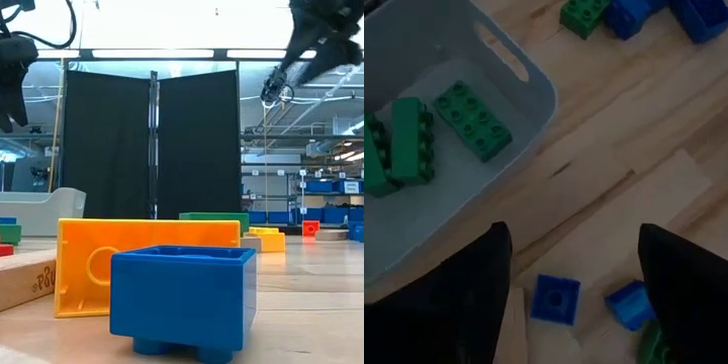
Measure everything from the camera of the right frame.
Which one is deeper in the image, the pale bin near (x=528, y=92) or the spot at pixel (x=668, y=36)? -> the spot at pixel (x=668, y=36)
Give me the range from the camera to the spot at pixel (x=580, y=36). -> 312 mm
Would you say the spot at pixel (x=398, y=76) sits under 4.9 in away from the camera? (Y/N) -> N
